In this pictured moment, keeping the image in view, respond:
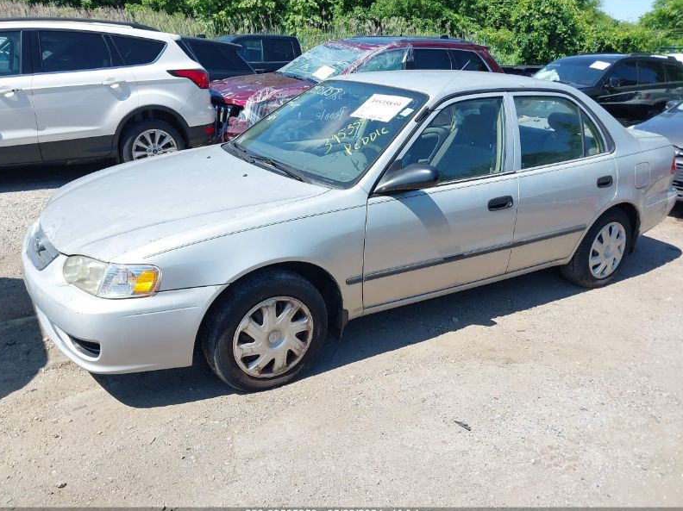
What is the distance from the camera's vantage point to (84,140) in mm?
7268

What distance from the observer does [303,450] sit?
336 cm

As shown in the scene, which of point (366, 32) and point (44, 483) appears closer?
point (44, 483)

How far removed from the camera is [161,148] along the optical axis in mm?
7789

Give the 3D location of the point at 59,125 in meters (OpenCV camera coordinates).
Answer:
(-2.97, -1.38, 7.10)

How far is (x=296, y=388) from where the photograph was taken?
3873mm

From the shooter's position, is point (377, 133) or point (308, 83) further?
point (308, 83)

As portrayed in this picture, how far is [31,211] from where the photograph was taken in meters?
6.52

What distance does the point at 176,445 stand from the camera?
3.35 metres

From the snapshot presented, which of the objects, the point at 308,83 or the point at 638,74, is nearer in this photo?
the point at 308,83

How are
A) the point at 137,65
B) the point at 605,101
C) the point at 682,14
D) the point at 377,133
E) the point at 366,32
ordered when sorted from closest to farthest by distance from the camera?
the point at 377,133 → the point at 137,65 → the point at 605,101 → the point at 366,32 → the point at 682,14

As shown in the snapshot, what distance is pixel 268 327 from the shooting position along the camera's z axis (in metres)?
3.69

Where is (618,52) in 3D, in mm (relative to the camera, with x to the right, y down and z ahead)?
(9033, -6631, 21834)

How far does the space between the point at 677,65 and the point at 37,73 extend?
11.0 m

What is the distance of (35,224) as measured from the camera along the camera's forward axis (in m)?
4.10

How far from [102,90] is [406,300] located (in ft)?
15.4

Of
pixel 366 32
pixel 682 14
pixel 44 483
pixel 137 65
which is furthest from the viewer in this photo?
pixel 682 14

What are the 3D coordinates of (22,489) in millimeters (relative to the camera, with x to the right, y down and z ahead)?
(-1429, 1052, 3032)

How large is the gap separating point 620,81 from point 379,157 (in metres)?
8.85

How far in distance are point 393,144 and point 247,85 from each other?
496cm

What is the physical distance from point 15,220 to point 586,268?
5089mm

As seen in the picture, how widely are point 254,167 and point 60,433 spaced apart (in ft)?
6.35

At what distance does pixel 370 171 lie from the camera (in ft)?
13.1
